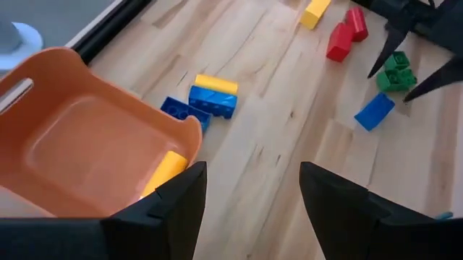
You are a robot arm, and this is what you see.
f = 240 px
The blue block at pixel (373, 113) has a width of 1.3 inches.
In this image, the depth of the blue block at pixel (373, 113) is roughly 14.6 inches.
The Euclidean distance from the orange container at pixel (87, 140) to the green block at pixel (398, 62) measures 20.3 inches.
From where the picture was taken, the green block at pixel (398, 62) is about 16.5 inches away.
